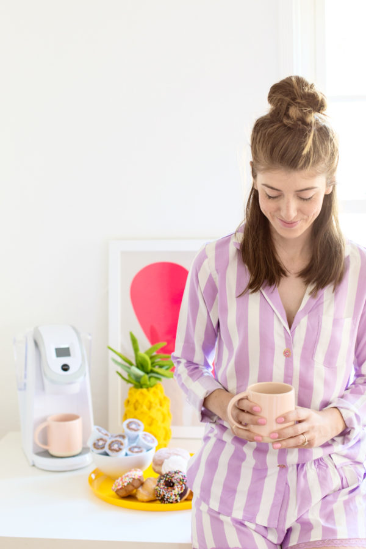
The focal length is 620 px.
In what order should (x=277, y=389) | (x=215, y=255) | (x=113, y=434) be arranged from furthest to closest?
(x=113, y=434)
(x=215, y=255)
(x=277, y=389)

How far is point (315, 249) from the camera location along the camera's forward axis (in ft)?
3.54

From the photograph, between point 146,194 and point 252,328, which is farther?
point 146,194

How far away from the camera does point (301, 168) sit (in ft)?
3.14

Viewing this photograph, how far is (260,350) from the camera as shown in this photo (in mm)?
1044

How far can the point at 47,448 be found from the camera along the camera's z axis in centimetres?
150

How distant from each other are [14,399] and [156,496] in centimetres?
66

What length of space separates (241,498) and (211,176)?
36.5 inches

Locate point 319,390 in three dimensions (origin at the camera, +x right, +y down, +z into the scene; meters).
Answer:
(0.23, 0.19, 1.03)

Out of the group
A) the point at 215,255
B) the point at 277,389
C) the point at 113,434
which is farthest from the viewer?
the point at 113,434

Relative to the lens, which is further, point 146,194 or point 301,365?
point 146,194

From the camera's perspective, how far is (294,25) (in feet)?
5.33

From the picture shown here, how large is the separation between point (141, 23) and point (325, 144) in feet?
3.00

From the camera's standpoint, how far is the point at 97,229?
5.69 ft

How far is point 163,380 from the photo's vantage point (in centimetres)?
171

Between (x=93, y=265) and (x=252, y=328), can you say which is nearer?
(x=252, y=328)

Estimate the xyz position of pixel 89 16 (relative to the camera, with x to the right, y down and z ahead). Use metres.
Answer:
(-0.26, -0.71, 1.69)

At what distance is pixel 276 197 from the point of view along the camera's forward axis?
991 mm

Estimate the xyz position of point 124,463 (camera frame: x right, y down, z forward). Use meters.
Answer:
(-0.13, 0.43, 1.39)

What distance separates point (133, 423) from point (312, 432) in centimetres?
63

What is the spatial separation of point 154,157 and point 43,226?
0.37 metres

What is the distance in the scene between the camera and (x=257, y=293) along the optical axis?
1069 mm

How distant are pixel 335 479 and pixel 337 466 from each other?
0.02 meters
